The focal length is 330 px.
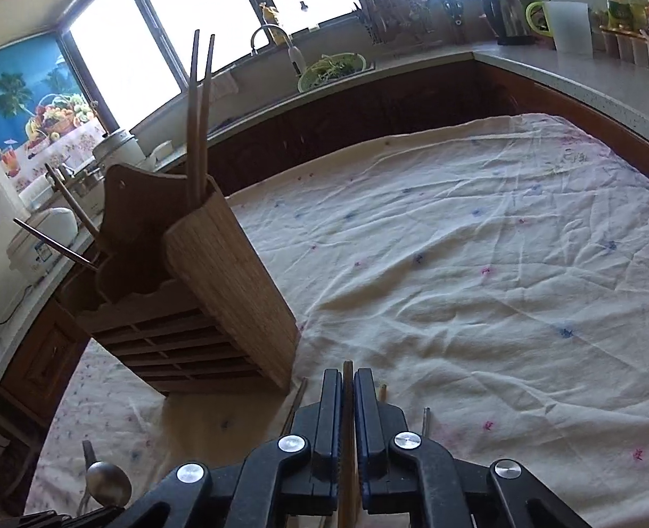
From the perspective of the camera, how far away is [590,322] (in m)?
0.155

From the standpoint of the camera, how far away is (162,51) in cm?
154.3

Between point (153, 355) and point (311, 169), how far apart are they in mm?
340

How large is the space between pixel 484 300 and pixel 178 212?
0.711ft

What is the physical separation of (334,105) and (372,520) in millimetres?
1164

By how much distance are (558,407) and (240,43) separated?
2045 mm

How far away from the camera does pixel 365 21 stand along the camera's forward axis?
1.118 meters

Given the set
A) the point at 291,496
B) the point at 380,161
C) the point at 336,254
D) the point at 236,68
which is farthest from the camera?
the point at 236,68

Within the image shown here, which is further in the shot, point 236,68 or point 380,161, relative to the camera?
point 236,68

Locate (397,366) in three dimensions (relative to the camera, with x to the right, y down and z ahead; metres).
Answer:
(0.047, 0.066, 0.200)

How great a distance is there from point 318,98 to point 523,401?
113.2 cm

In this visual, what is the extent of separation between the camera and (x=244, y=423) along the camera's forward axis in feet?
0.694

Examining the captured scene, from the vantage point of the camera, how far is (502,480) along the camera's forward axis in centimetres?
5.5

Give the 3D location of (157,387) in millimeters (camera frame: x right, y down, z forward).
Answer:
(-153, 107, 254)

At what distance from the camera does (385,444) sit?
0.077 m

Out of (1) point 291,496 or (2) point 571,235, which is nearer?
(1) point 291,496

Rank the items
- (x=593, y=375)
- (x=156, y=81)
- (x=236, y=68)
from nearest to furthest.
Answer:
(x=593, y=375), (x=236, y=68), (x=156, y=81)

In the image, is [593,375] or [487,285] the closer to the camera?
[593,375]

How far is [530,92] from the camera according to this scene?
22.20 inches

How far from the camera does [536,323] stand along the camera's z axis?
6.95 inches

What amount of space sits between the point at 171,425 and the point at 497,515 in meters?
0.264

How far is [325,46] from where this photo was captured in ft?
4.406

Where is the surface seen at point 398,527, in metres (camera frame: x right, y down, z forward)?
(0.036, 0.133, 0.123)
